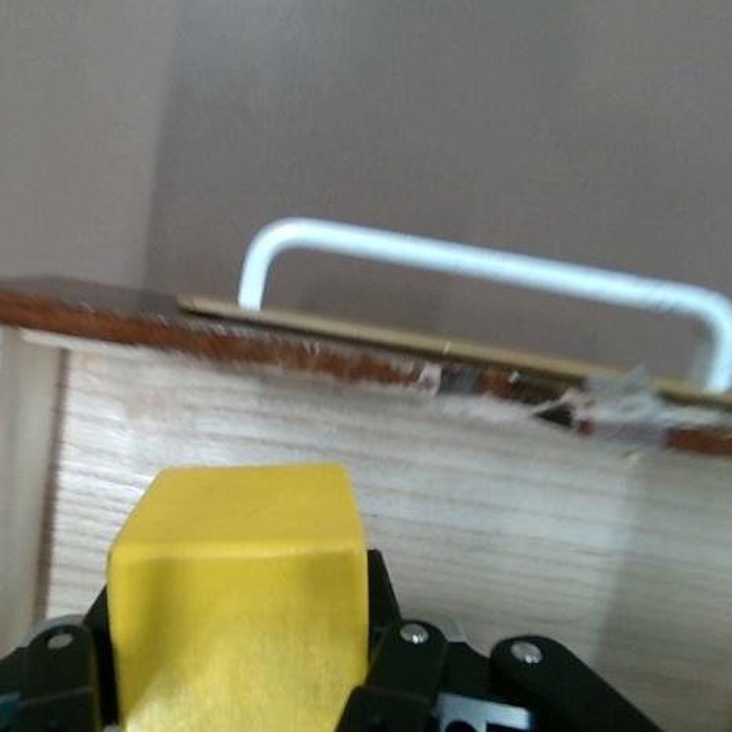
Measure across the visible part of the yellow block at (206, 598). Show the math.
Actual size ≈ 5.0 cm
Edge pixels: (109, 598), (366, 598)
Size in the image = 366 - 109 = 257 px
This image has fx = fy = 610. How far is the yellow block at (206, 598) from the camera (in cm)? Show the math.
Depth = focal length · actual size / size in the image = 610 · 5.0 / 257 = 11.9 cm
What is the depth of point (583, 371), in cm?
19.6
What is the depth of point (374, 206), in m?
0.328
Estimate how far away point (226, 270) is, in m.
0.338
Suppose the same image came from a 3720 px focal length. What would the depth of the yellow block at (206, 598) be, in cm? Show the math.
Depth = focal length · actual size / size in the image = 3720 · 5.0 / 257 = 72.4 cm
